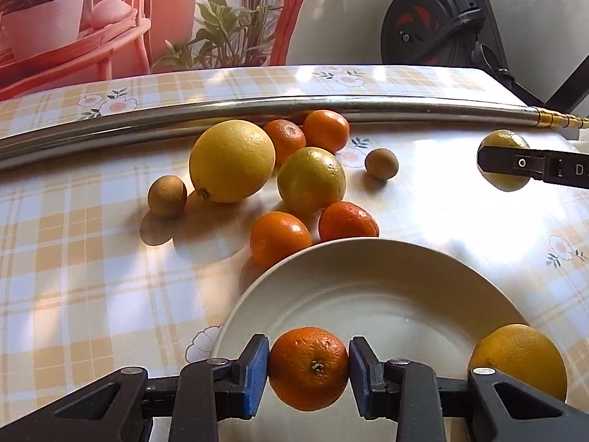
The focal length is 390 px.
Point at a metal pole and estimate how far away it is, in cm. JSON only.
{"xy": [158, 123], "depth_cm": 28.3}
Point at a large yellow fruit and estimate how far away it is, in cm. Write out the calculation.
Pixel: (232, 161)
Edge pixels: (188, 161), (274, 161)
Size in pixels = 274 - 188 = 86 px
True size ≈ 5.6 cm
Distance = focal length × true size / size in pixels = 390 × 5.6 / 86 = 25.4 cm
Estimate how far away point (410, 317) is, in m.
0.229
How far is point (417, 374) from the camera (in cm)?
9.5
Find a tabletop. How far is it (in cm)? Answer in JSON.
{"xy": [53, 275], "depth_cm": 20.5}
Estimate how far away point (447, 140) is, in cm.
38.4
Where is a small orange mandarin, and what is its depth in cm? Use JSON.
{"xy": [309, 369], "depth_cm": 13.2}
